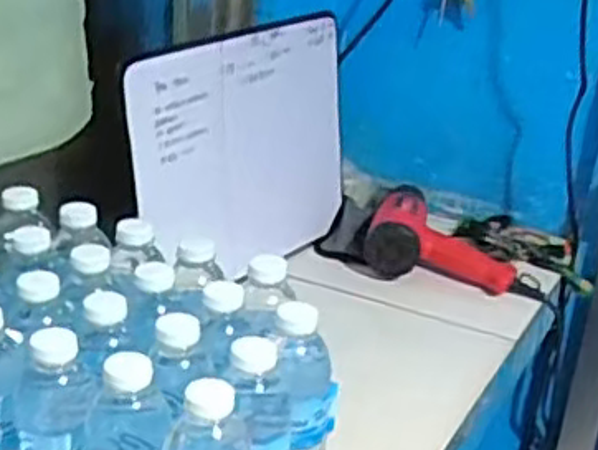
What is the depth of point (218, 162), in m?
1.130
